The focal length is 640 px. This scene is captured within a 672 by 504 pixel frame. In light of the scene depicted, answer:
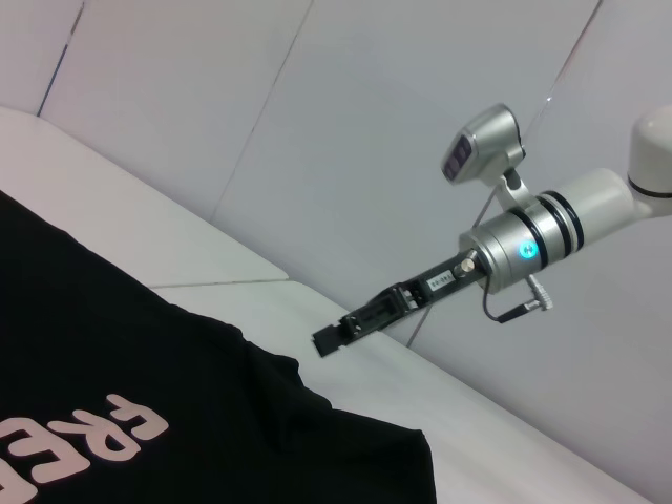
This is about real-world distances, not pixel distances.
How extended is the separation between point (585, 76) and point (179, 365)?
0.613 m

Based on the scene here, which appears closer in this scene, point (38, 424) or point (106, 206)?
point (38, 424)

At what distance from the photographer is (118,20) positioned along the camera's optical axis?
3.366 feet

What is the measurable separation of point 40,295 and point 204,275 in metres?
0.259

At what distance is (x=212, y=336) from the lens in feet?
1.843

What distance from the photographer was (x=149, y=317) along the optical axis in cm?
55.1

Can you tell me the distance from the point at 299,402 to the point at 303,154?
49.6 centimetres

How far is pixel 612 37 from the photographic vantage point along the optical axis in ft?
2.588

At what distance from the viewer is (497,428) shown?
29.27 inches

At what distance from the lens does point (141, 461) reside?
14.49 inches

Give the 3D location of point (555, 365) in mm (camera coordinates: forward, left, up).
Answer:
(820, -289, -141)

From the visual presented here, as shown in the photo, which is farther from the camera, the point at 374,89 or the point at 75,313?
the point at 374,89

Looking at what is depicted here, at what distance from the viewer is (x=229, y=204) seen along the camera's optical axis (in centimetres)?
98.4

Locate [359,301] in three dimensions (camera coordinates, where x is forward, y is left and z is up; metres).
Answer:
(0.910, -0.044, -0.066)

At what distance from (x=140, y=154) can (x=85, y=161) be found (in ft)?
0.302

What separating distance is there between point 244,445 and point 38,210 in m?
0.393

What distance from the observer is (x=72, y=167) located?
901mm

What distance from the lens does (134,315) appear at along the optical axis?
1.779 feet

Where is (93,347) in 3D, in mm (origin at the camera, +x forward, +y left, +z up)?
(464, 169, -66)

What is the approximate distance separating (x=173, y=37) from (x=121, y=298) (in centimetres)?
57.8

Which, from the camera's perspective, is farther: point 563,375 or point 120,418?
point 563,375

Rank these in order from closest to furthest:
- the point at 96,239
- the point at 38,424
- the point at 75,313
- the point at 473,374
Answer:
the point at 38,424 → the point at 75,313 → the point at 96,239 → the point at 473,374

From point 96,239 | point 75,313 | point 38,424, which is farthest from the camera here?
point 96,239
